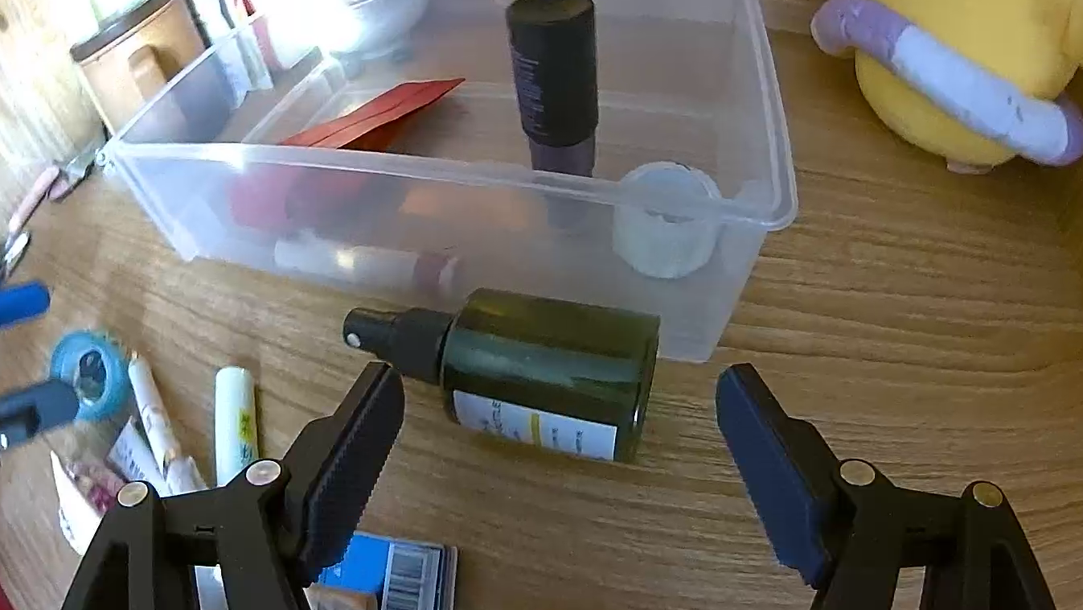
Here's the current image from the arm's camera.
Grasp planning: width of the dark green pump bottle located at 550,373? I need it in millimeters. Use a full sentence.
The estimated width of the dark green pump bottle located at 550,373 is 38 mm.

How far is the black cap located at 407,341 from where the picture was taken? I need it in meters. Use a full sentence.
The z-distance from the camera to the black cap located at 407,341 is 0.135 m.

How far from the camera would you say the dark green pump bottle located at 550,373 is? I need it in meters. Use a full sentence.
From the viewpoint of this photo, the dark green pump bottle located at 550,373 is 0.116 m away.

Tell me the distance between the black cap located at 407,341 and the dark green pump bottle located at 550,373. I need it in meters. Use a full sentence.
The 3D distance between the black cap located at 407,341 and the dark green pump bottle located at 550,373 comes to 0.045 m.

